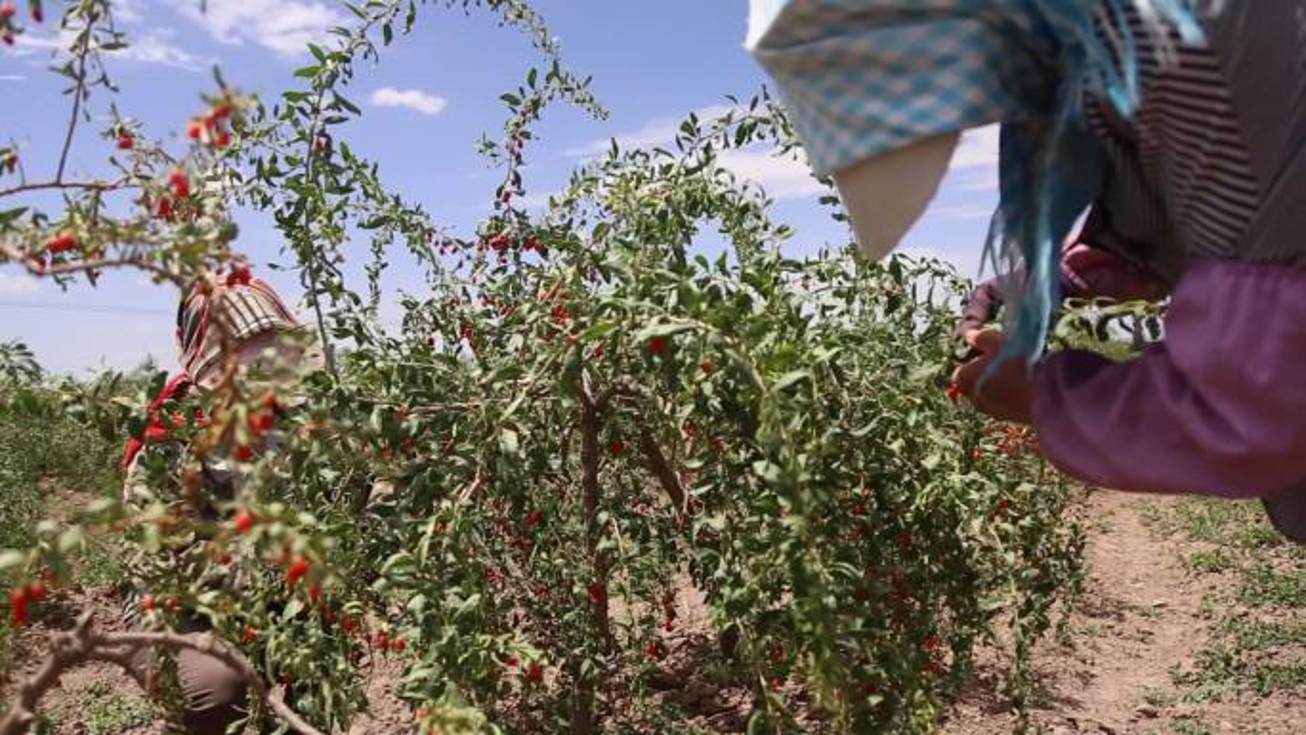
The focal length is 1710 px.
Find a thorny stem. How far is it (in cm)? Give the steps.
Position in the image: (77, 92)
Opposite edges: (60, 180), (92, 14)
Size in pixels = √((92 − 60)² + (180 − 14)²) = 169 px
Actual size ≈ 20.5 cm
Depth = focal length × actual size / size in pixels = 1710 × 20.5 / 169 = 207.4 cm
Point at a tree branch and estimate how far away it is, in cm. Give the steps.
Position in the image: (663, 472)
Opposite edges: (642, 430), (686, 512)
Size in pixels = √((686 − 642)² + (512 − 430)²) = 93 px
Actual size ≈ 17.7 cm
Depth = focal length × actual size / size in pixels = 1710 × 17.7 / 93 = 325.5 cm
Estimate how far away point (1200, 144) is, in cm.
159.8
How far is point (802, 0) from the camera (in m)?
1.614
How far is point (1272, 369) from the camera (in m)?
1.584
